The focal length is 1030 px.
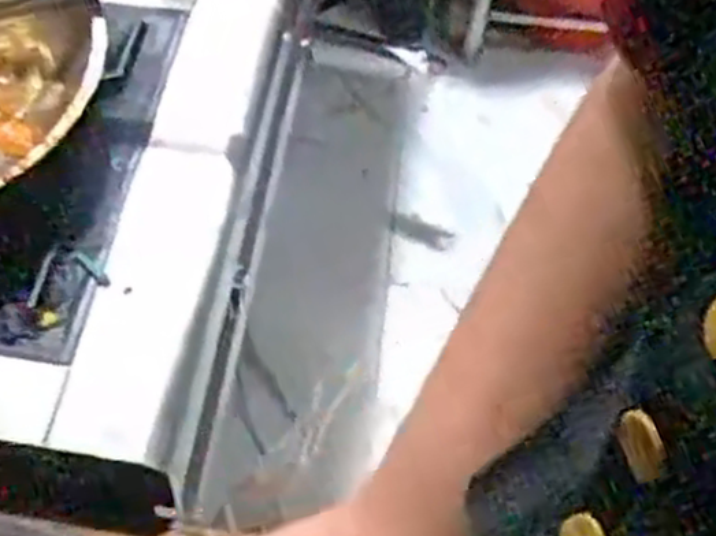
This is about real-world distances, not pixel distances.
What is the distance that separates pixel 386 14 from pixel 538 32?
0.481m

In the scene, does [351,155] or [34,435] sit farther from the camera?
[351,155]

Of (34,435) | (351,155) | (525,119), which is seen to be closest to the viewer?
(34,435)

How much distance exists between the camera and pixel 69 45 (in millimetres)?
665

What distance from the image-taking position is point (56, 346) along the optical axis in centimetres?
59.2

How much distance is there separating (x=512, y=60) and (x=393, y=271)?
48.4cm

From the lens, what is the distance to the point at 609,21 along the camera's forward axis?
1.791 metres

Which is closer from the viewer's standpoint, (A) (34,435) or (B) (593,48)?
(A) (34,435)

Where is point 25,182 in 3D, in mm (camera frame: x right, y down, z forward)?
(-191, -49, 576)

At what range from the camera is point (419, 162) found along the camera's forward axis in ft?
5.540

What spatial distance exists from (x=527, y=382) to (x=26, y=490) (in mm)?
294

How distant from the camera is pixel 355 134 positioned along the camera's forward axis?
5.220ft

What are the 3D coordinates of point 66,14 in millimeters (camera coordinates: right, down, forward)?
(-193, -169, 664)

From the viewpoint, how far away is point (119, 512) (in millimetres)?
567

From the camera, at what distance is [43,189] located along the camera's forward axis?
585mm

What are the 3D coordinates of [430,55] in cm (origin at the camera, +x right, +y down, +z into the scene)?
(10.5, -30.9, 149.6)

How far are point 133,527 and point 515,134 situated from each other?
137.3 centimetres

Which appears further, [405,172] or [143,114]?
[405,172]

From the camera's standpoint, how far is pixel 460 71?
1764 mm

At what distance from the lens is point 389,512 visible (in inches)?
15.65

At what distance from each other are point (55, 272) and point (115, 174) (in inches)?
3.18

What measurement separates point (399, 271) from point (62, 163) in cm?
101.6

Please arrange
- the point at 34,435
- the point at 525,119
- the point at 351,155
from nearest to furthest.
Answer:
the point at 34,435
the point at 351,155
the point at 525,119
